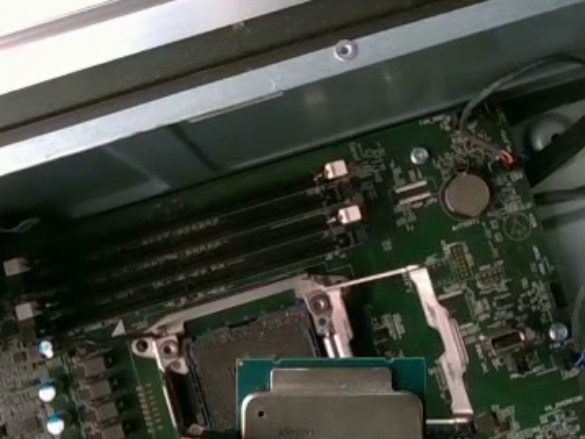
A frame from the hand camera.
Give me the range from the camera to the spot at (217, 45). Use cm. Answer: Approximately 15.0 centimetres.
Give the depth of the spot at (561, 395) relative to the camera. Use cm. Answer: Approximately 29.0 centimetres.
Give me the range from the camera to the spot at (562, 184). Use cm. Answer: Approximately 31.3 centimetres.
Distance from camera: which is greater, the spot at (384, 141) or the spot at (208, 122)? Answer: The spot at (384, 141).
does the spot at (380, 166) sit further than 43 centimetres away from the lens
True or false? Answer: False.
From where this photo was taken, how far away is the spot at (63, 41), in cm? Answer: Approximately 31.0 centimetres.
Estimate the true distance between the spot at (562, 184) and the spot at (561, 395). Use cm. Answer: Approximately 9.9 centimetres.
